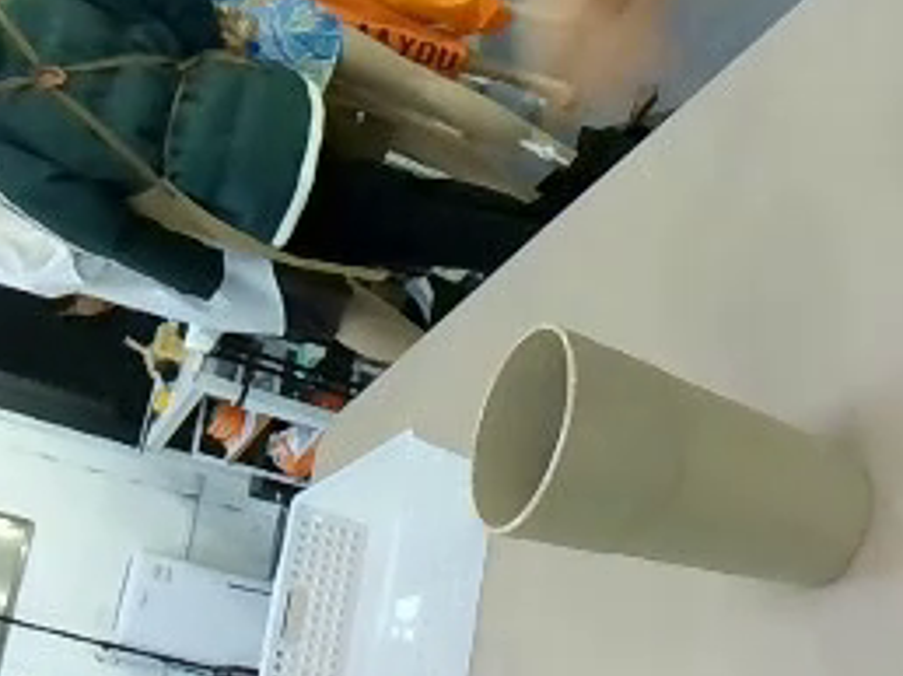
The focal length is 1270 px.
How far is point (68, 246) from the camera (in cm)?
233.4
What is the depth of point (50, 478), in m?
4.137
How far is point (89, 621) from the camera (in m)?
4.026
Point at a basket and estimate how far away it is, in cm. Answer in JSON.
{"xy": [313, 607], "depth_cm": 104.5}
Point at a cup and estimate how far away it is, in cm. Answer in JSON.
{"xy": [666, 467], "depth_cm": 48.0}
